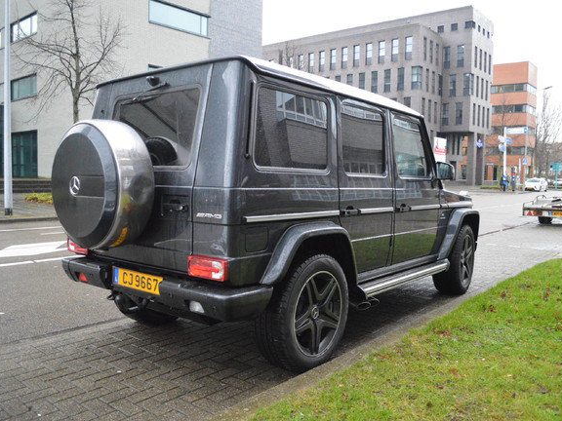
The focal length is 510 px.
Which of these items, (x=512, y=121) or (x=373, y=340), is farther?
(x=512, y=121)

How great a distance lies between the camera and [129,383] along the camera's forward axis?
3.52 m

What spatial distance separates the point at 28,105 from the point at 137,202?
31306mm

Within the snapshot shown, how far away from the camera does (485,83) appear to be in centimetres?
6979

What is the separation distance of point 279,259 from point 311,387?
0.84 meters

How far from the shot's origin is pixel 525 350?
4.02 m

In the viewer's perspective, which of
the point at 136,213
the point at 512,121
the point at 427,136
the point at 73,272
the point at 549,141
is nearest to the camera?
the point at 136,213

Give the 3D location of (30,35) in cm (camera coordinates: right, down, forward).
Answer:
(-1323, -926, 2645)

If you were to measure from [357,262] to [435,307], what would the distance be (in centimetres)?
193

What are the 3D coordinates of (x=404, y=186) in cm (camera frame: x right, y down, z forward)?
(124, -24, 514)

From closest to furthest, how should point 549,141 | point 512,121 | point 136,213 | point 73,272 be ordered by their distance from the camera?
point 136,213 → point 73,272 → point 549,141 → point 512,121

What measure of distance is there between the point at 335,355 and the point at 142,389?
1617mm

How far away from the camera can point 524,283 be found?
6.41 metres

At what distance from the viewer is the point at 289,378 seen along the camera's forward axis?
12.3 ft

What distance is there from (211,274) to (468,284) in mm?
4361

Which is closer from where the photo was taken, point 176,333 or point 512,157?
point 176,333

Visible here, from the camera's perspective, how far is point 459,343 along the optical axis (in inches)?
163

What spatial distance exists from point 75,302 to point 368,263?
3343 mm

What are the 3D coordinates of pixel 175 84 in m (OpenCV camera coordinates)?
(-0.78, -0.93, 3.73)

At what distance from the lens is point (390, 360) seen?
12.2ft

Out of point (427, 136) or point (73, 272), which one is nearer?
point (73, 272)

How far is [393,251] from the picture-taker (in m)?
4.98

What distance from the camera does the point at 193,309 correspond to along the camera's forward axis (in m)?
3.31
